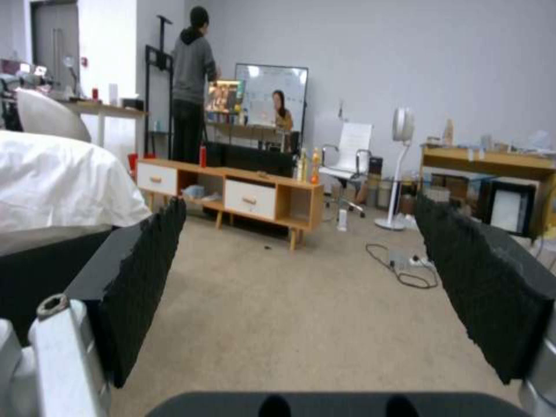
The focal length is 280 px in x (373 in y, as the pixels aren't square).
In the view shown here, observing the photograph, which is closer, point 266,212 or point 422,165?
point 266,212

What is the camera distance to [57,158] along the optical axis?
2.441 feet

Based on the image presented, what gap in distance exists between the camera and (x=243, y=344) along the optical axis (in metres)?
1.05

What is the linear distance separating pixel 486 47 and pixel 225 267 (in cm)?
406.0

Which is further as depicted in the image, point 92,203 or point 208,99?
point 208,99

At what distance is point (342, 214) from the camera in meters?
2.68

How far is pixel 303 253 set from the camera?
6.559ft

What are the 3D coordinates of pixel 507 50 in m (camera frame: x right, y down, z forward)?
(2.922, -1.493, 3.558)

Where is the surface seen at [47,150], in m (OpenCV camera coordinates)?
(-0.615, -0.109, 0.730)

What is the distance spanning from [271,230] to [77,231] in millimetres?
1694

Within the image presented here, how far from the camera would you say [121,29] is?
11.664 ft

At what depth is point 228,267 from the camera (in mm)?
1652

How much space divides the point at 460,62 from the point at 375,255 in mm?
2904

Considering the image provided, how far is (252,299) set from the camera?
135.6cm

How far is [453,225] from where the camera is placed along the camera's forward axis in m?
0.09

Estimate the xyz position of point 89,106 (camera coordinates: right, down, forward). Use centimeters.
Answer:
(-168.9, -66.1, 245.5)

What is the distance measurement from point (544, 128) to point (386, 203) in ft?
6.57

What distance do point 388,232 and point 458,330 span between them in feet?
4.96

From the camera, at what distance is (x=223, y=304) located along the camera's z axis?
128.3cm

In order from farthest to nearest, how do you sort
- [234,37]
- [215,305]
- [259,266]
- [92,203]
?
1. [234,37]
2. [259,266]
3. [215,305]
4. [92,203]

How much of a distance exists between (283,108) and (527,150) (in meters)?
2.81

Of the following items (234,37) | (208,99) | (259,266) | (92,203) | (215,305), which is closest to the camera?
(92,203)
